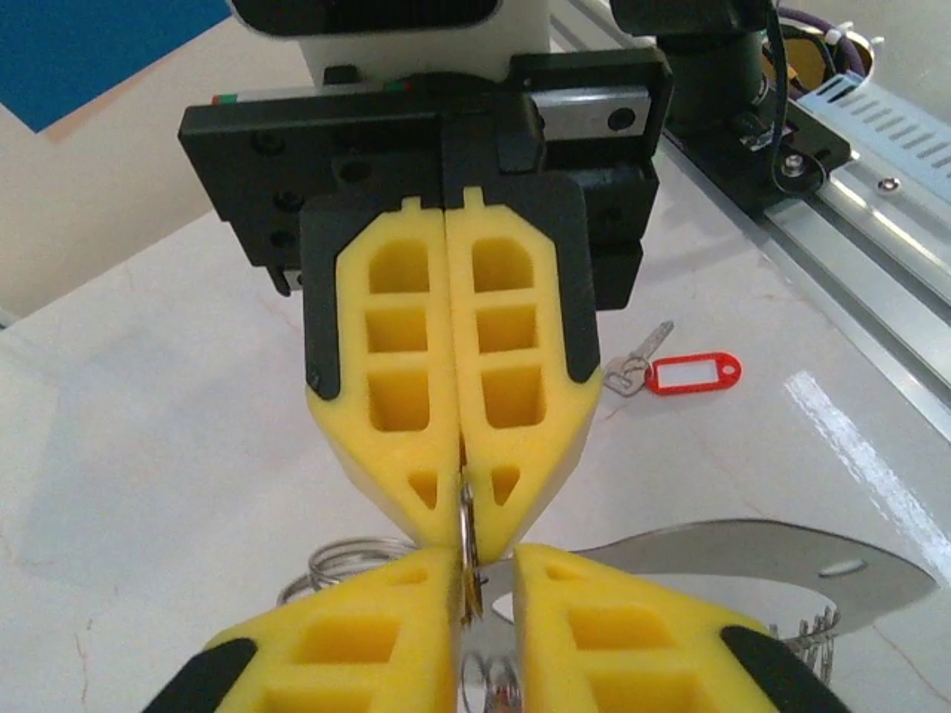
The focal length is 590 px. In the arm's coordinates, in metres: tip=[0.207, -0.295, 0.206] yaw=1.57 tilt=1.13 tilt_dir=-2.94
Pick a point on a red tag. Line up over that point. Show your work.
Red tag: at (694, 373)
Where the gripper would land: (486, 573)
Gap right in the image ≈ 0.041 m
Gap up in the image ≈ 0.148 m
Image right, in the arm's axes = (cos(yaw), sin(yaw)) = (cos(1.57), sin(1.57)) = (0.001, 1.000)
Image up, in the arm's axes = (-sin(yaw), cos(yaw)) = (-1.000, 0.001)
Move = gap right · image right + gap up · image up = 0.041 · (0.001, 1.000) + 0.148 · (-1.000, 0.001) = (-0.148, 0.041) m
Goal = tip + move = (0.207, -0.295) + (-0.148, 0.041) = (0.059, -0.254) m
Distance to move = √((-0.148)² + 0.041²) = 0.154 m
Lined up before the move (within 0.02 m)? 0.154 ≥ 0.02, so no
